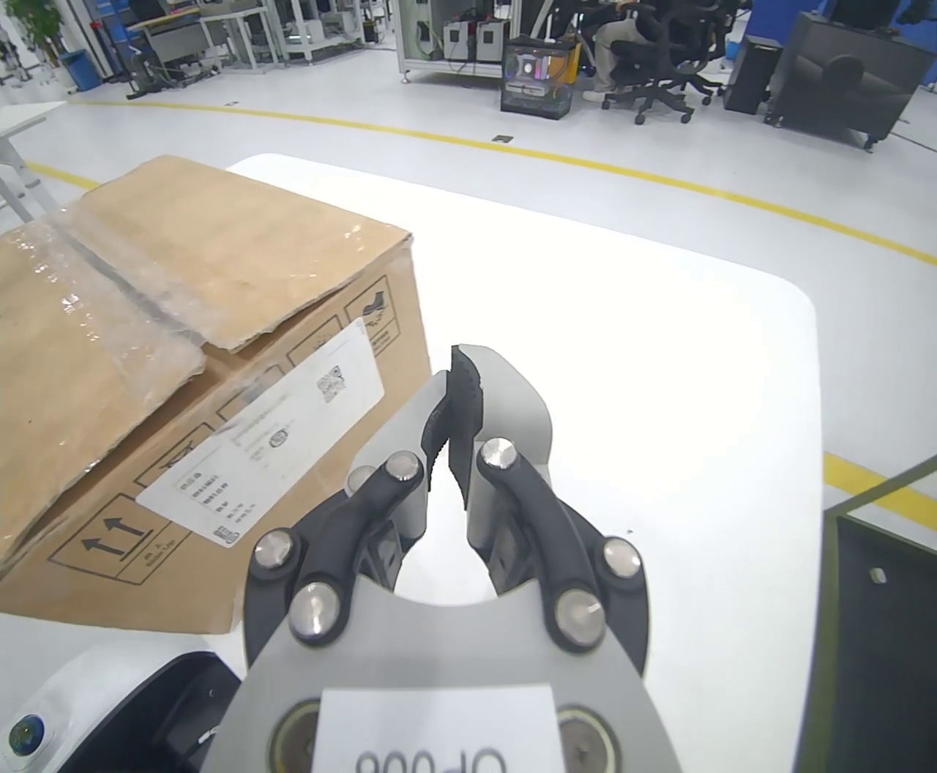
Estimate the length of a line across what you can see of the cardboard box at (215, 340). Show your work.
Physical size ~ 33.8 cm
Endpoints: (215, 169), (215, 632)
Size in pixels = 632 - 169 = 463 px
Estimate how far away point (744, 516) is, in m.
0.250
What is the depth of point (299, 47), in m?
3.810
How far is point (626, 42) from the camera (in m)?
2.219
